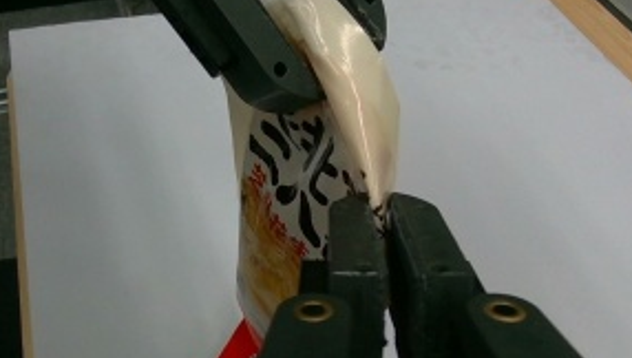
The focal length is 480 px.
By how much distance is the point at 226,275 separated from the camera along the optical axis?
0.954ft

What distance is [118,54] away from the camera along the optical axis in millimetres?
404

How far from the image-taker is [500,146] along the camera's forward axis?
1.209 ft

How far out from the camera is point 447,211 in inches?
12.97

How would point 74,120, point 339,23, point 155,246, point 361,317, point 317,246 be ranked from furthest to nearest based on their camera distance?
point 74,120, point 155,246, point 317,246, point 339,23, point 361,317

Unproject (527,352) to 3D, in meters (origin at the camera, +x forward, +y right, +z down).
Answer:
(0.056, 0.026, 0.021)

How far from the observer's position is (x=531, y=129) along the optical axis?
38.1 centimetres

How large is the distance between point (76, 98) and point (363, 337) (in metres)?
0.36

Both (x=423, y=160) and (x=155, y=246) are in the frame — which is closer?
(x=155, y=246)

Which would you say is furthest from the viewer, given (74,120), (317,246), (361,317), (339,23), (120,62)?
(120,62)

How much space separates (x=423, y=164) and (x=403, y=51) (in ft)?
0.42

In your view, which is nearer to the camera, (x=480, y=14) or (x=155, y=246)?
(x=155, y=246)

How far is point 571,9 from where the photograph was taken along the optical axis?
519 mm

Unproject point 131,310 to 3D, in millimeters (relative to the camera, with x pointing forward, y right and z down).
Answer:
(275, -105, 75)

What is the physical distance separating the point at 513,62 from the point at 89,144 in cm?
35.8

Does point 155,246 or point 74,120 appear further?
point 74,120

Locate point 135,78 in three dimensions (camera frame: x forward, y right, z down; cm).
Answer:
(38.9, -14.1, -7.9)

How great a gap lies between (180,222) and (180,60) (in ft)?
0.51

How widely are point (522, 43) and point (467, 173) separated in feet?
0.59

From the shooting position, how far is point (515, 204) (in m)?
0.34

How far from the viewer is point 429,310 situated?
0.07 metres

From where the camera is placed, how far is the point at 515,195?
13.41 inches
